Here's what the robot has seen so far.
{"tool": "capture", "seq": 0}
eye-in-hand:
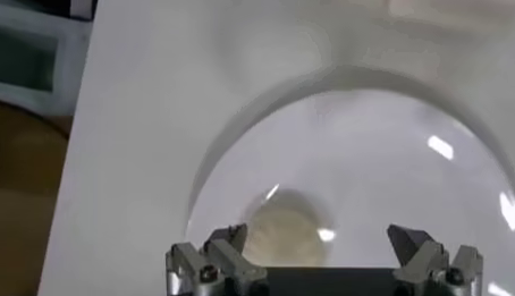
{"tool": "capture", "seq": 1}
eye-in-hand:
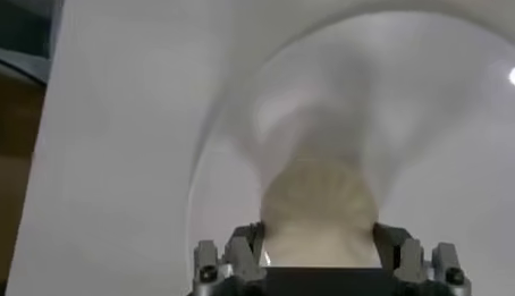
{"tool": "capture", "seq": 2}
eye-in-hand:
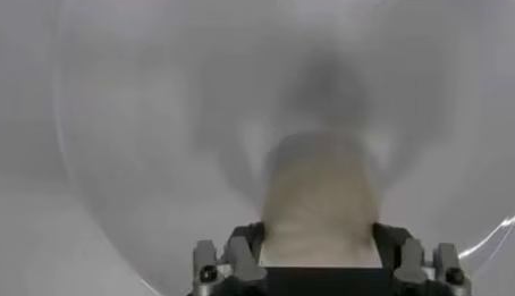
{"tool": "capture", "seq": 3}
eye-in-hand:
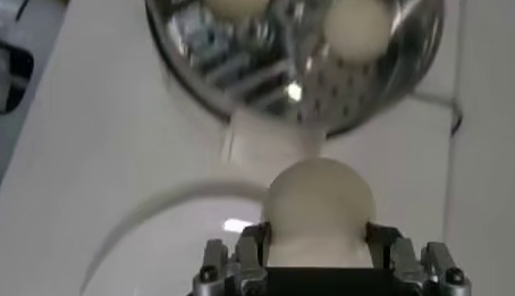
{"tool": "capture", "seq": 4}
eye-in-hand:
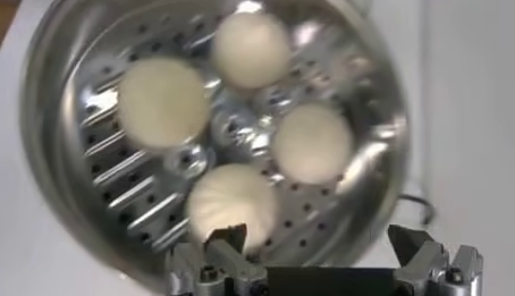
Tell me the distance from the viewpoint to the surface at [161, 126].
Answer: Estimated at 12.0 inches.
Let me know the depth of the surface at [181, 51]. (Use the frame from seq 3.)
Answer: It's 14.6 inches away.
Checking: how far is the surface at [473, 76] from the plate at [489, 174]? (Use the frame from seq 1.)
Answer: Straight line: 3.0 inches.
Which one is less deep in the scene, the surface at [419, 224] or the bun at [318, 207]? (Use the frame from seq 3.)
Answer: The bun at [318, 207] is in front.
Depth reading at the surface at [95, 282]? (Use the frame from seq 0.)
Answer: Roughly 13.6 inches from the viewpoint.
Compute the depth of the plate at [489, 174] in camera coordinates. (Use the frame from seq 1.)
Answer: About 10.6 inches from the camera.
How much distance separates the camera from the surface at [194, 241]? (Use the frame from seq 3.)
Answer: 18.7 inches, roughly.
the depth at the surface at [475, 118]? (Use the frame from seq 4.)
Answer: About 20.3 inches from the camera.
